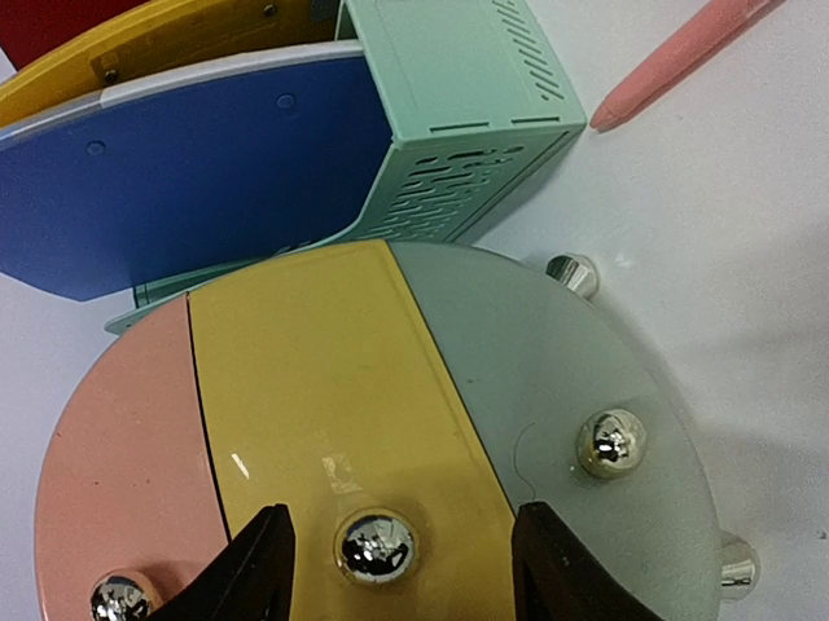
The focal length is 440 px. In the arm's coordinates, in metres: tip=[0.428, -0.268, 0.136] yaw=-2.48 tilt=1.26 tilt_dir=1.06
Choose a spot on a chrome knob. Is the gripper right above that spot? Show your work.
Chrome knob: pixel (376, 546)
Where the gripper would land: (749, 364)
Gap right in the picture ≈ 0.000 m
Gap up in the picture ≈ -0.009 m
Picture right, in the arm's axes = (cos(yaw), sin(yaw)) = (cos(-2.48), sin(-2.48)) = (-0.789, -0.614)
Picture up, in the arm's axes = (-sin(yaw), cos(yaw)) = (0.614, -0.789)
Move = gap right × picture right + gap up × picture up = 0.000 × (-0.789, -0.614) + (-0.009) × (0.614, -0.789) = (-0.006, 0.007) m
Target = tip + move = (0.428, -0.268) + (-0.006, 0.007) = (0.422, -0.261) m
Length of the move = √((-0.006)² + 0.007²) = 0.009 m
Lined up (within 0.02 m)? 0.009 < 0.02, so yes
